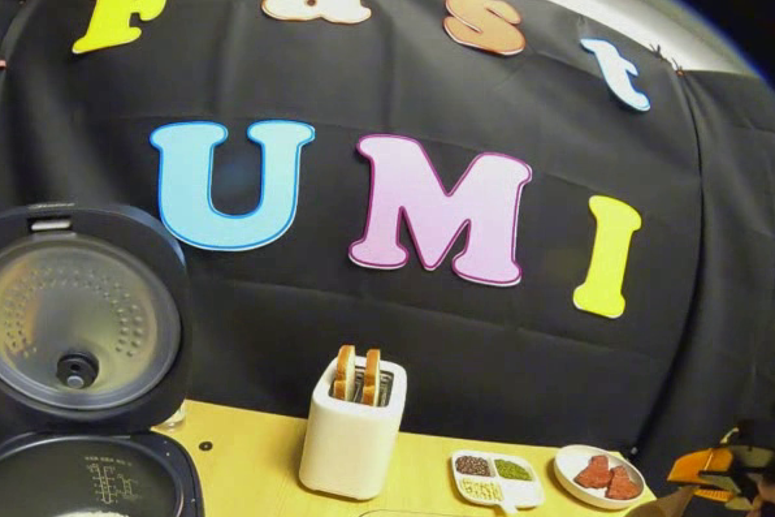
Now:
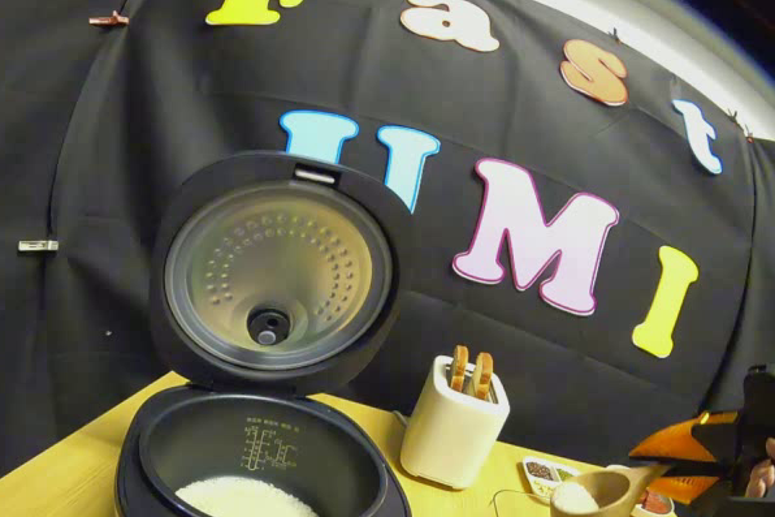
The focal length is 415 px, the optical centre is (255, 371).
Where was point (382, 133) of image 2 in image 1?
[253, 131]
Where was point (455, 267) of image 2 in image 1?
[352, 257]
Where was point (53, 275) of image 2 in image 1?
out of view
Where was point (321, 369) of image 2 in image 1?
[143, 403]
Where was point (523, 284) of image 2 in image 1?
[431, 263]
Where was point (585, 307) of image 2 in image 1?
[509, 277]
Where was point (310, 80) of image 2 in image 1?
[176, 90]
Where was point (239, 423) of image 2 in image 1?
[78, 463]
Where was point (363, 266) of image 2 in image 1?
[144, 302]
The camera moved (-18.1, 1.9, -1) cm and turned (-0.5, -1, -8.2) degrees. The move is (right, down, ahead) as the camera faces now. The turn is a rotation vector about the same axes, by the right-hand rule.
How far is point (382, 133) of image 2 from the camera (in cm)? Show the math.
In image 1: (253, 131)
Lens distortion: too large to triangulate
Depth by eye ≈ 69.8 cm
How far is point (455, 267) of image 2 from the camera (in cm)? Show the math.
In image 1: (352, 257)
Lens distortion: too large to triangulate
Depth by eye ≈ 75.8 cm
